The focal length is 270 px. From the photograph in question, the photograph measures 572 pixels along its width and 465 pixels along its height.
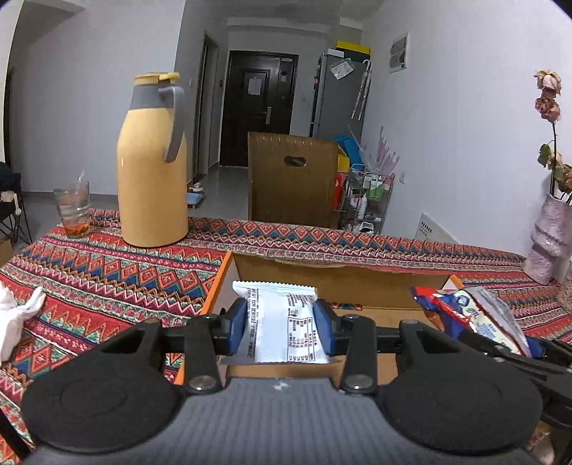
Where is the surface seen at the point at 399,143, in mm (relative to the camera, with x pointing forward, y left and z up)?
(1781, -882, 718)

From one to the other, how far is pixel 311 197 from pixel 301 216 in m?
0.088

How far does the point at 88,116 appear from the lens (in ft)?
6.824

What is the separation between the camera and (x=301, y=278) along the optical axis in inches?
13.53

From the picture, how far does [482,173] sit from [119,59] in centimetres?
308.1

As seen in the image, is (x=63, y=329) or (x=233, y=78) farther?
(x=233, y=78)

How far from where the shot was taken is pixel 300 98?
407.3cm

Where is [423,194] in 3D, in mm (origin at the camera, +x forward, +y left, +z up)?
(1440, -857, 271)

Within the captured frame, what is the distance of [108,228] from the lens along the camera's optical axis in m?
0.487

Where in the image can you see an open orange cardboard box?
[339, 282]

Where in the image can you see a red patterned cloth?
[107, 279]

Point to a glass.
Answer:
[73,209]

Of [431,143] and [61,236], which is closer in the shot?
[61,236]

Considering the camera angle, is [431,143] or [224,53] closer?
[431,143]

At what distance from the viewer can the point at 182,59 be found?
2122 millimetres

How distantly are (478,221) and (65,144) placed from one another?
12.213 feet

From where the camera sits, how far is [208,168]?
12.570 ft

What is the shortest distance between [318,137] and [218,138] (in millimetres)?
2207

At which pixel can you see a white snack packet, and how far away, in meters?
[282,322], 0.136 meters

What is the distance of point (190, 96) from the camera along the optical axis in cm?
261.1

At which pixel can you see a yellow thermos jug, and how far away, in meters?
(152, 160), 0.382 meters

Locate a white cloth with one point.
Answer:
[14,314]

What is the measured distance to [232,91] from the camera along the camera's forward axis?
400.7cm
